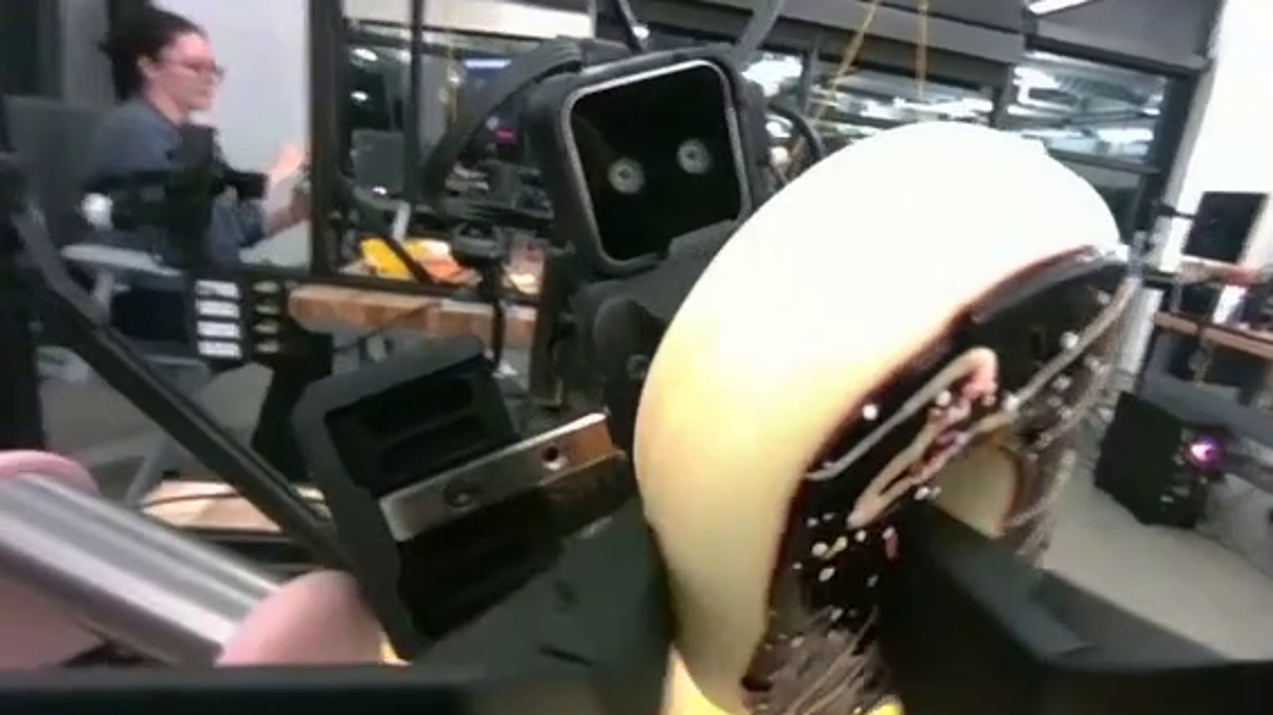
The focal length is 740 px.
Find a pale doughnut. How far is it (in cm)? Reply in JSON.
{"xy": [833, 383], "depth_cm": 7.0}
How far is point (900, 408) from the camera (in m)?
0.072
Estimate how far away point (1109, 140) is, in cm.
474.4
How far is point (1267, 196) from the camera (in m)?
3.503
